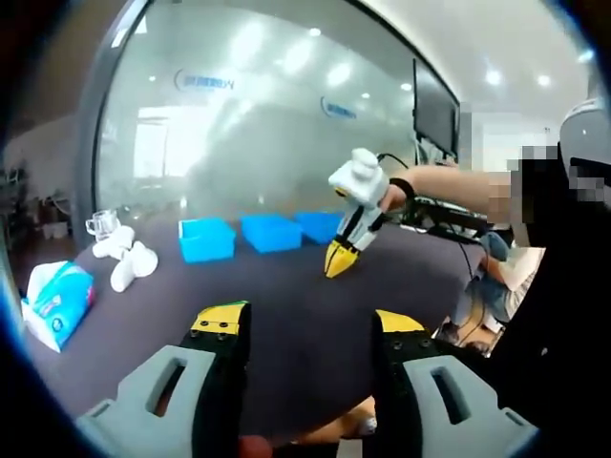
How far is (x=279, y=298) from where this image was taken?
277mm

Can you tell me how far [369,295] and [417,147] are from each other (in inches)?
30.39

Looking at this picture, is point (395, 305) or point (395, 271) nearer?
point (395, 305)

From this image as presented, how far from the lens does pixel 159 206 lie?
557 millimetres

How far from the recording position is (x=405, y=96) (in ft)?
3.957

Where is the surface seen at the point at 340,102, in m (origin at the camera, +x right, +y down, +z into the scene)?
(0.142, -0.590, 0.890)

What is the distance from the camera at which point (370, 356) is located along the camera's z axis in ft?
0.567

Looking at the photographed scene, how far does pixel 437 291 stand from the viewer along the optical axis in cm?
29.7

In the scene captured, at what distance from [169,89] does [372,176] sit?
727 mm

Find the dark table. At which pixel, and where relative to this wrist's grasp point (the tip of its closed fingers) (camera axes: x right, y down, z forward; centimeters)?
[286,287], offset (-3.7, 5.7, 18.5)

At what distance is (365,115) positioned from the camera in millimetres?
1006

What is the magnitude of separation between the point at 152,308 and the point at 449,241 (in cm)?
82.0

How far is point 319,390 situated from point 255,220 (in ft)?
1.596

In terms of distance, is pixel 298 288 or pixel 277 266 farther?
pixel 277 266

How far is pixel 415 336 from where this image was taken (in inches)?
2.93

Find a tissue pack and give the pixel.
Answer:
(57,301)

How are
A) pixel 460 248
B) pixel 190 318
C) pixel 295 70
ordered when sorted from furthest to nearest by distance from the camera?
1. pixel 295 70
2. pixel 460 248
3. pixel 190 318

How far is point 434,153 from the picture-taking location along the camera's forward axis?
1092 millimetres

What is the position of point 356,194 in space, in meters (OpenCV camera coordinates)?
(0.063, -0.037, 0.280)
